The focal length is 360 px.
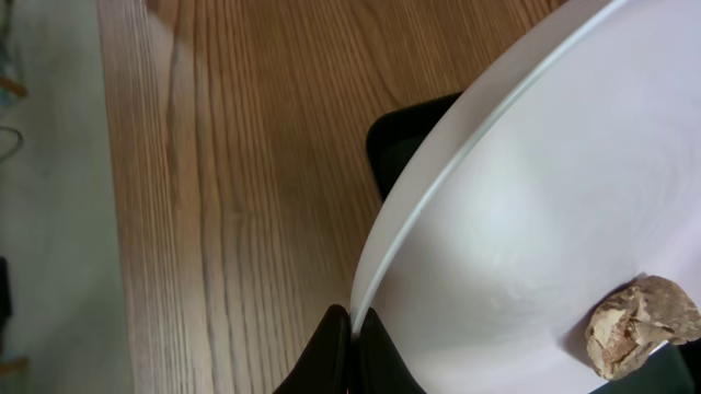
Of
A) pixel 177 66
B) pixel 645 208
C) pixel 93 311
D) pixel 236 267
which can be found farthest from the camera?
pixel 93 311

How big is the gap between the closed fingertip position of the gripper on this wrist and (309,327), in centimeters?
20.0

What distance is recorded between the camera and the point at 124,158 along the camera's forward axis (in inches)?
12.71

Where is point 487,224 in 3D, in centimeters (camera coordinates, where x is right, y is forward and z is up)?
(3.9, 10.1, -0.8)

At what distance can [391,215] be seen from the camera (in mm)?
77

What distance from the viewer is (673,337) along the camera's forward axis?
0.147 m

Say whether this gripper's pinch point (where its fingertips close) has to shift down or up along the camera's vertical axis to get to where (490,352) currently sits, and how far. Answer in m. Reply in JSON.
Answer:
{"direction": "down", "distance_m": 0.024}

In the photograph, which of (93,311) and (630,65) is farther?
(93,311)

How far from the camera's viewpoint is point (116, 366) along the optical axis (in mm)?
1208

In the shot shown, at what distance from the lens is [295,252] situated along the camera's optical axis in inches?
11.55

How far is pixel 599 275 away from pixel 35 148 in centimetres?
185.2

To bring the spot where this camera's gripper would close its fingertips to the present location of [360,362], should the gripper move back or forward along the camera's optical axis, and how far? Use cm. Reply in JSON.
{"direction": "back", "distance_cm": 2.4}

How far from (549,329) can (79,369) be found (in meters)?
1.576

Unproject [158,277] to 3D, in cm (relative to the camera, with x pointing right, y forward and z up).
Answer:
(-16.2, 29.6, -6.7)

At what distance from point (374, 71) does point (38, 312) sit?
1.575 meters

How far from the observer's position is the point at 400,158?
0.298m

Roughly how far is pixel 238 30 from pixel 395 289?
332 millimetres

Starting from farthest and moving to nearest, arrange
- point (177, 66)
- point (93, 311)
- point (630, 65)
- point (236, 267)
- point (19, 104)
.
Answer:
point (19, 104)
point (93, 311)
point (177, 66)
point (236, 267)
point (630, 65)

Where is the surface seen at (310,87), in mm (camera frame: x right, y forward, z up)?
(-37, 325, 101)

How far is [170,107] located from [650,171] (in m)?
0.351

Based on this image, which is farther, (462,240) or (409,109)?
(409,109)

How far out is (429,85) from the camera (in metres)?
0.319

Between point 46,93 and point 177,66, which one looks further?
point 46,93

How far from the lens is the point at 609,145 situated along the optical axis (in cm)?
10.1

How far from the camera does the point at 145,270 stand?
0.299 meters

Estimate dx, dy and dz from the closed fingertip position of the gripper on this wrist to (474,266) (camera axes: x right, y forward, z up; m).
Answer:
(0.038, 0.012, 0.013)

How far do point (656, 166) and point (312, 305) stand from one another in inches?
9.19
